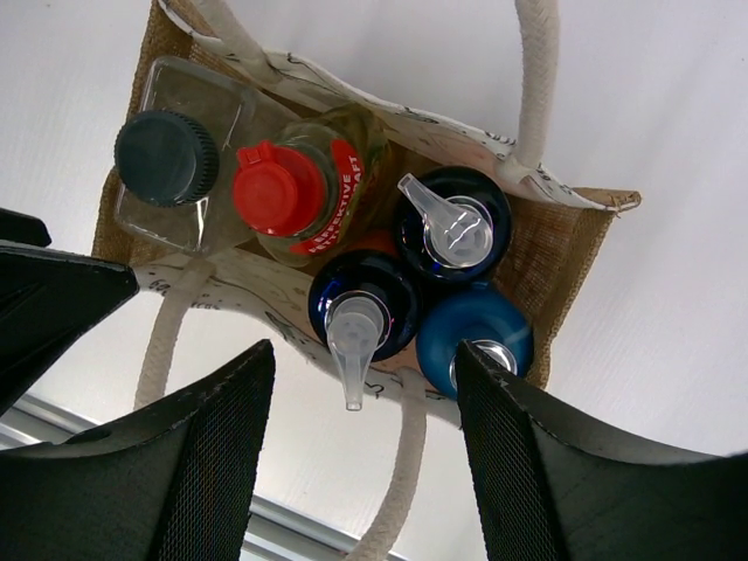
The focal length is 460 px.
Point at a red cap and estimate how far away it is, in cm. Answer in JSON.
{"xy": [278, 184], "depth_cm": 14.3}
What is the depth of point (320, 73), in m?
0.183
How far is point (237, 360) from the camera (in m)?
0.124
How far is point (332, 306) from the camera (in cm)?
19.1
